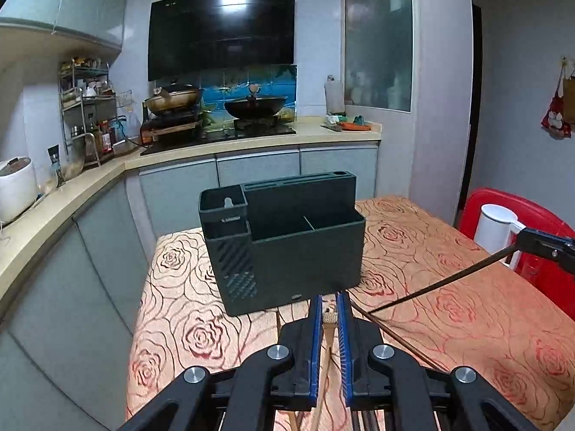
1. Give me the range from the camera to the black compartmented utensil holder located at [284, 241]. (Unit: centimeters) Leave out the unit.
31.8
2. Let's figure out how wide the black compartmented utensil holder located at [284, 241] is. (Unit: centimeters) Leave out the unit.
20.3
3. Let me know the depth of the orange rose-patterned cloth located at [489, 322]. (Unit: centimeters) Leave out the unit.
32.5
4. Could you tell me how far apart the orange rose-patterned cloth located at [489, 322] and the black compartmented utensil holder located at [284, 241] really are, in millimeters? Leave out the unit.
319
